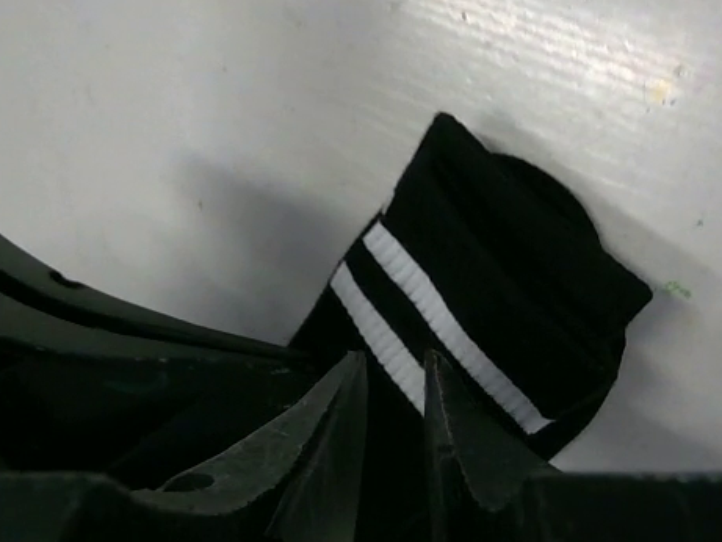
- depth from camera for the spot at 11,138
Use cm. Just the number.
= 30.4
- Give the depth of the spot at 252,133 relative to the camera. Use cm. Just the number.
= 22.5
- In terms of depth, which comes first from the camera: the spot at 464,83 or the spot at 50,180?
= spot at 464,83
- Estimate the camera's range to the spot at 649,336. Use cm. Just the number.
= 15.8
